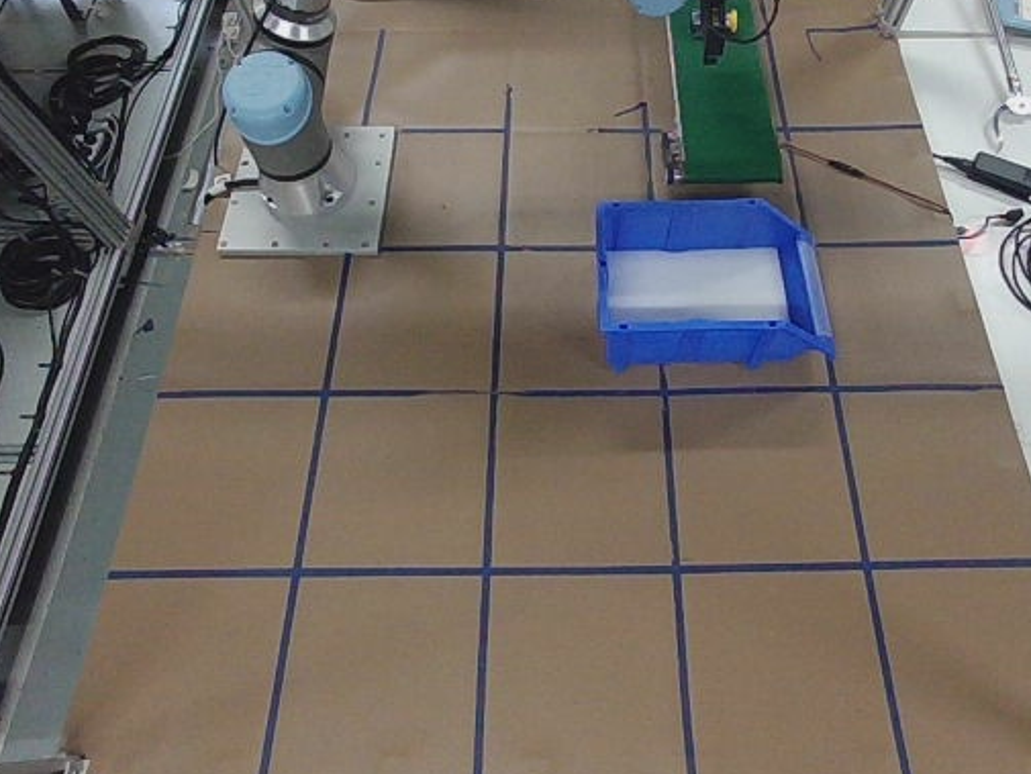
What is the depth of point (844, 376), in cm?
107.2
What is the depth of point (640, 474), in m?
1.004
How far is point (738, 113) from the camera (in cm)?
122.0
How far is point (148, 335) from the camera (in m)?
2.001
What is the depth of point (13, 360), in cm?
180.8
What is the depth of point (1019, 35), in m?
1.485
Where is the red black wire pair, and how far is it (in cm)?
(850, 172), 124.7 cm
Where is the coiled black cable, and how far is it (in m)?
(1027, 258), 1.244 m
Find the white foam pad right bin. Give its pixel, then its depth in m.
(646, 284), 1.114 m
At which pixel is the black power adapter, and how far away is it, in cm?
(995, 168), 132.4 cm
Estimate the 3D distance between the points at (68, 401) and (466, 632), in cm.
136.6
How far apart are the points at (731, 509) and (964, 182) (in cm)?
75.9
